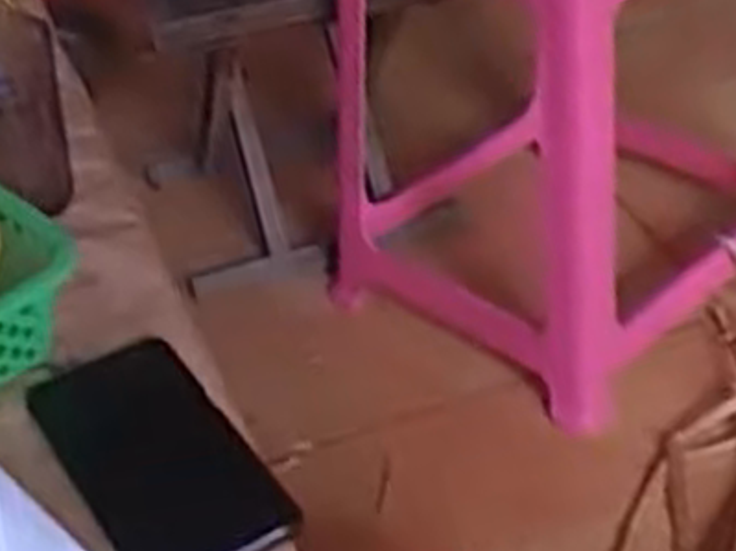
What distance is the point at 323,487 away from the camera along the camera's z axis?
130.0 centimetres

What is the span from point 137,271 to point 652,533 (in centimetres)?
55.4

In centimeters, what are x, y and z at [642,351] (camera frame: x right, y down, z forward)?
(24.9, 6.9, 130.0)

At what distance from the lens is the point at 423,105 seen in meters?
1.73

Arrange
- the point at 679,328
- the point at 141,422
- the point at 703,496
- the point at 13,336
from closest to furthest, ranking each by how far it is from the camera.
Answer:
1. the point at 13,336
2. the point at 141,422
3. the point at 703,496
4. the point at 679,328

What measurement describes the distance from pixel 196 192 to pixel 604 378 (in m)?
0.53

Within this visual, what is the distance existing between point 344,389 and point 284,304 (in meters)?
0.12

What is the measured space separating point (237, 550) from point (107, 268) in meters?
0.25

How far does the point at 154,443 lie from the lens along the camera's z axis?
82.4cm

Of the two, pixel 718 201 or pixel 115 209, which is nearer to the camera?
pixel 115 209

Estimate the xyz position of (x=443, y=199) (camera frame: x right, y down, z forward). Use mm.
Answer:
(81, -81, 1536)

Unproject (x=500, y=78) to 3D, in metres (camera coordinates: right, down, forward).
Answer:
(0.156, -0.231, 1.676)

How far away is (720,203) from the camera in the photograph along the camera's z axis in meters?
1.46

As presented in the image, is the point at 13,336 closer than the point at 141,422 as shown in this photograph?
Yes

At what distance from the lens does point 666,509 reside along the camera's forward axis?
1.20 m

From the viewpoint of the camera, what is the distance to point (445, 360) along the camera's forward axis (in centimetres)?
138.9

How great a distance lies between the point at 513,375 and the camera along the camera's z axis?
4.487 ft

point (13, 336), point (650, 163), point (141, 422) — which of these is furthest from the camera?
point (650, 163)

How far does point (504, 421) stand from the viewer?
134.5cm

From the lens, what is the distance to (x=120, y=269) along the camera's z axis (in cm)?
82.4

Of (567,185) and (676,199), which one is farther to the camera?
(676,199)

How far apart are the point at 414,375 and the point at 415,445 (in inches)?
2.92
